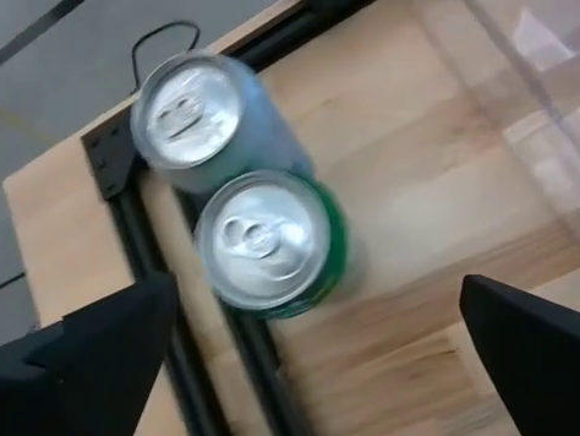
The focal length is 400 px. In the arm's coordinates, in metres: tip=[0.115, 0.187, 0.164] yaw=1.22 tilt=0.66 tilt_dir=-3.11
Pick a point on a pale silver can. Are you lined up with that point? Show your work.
Pale silver can: pixel (189, 116)
Going straight down, the gripper lands at: (371, 313)
Error right in the image ≈ -0.064 m
Error up in the image ≈ 0.084 m
Image right, in the arm's axes = (cos(yaw), sin(yaw)) = (cos(1.22), sin(1.22)) = (0.344, 0.939)
Image up, in the arm's axes = (-sin(yaw), cos(yaw)) = (-0.939, 0.344)
Move = error right × image right + error up × image up = -0.064 × (0.344, 0.939) + 0.084 × (-0.939, 0.344) = (-0.101, -0.031) m
Target = tip + move = (0.115, 0.187) + (-0.101, -0.031) = (0.014, 0.156) m
Distance to move = √((-0.101)² + (-0.031)²) = 0.106 m
Lined up (within 0.02 m)? 0.106 ≥ 0.02, so no
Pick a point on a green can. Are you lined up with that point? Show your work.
Green can: pixel (269, 239)
Going straight down, the gripper lands at: (371, 313)
Error right in the image ≈ -0.028 m
Error up in the image ≈ 0.026 m
Image right, in the arm's axes = (cos(yaw), sin(yaw)) = (cos(1.22), sin(1.22)) = (0.344, 0.939)
Image up, in the arm's axes = (-sin(yaw), cos(yaw)) = (-0.939, 0.344)
Move = error right × image right + error up × image up = -0.028 × (0.344, 0.939) + 0.026 × (-0.939, 0.344) = (-0.034, -0.017) m
Target = tip + move = (0.115, 0.187) + (-0.034, -0.017) = (0.081, 0.170) m
Distance to move = √((-0.034)² + (-0.017)²) = 0.038 m
Lined up (within 0.02 m)? 0.038 ≥ 0.02, so no
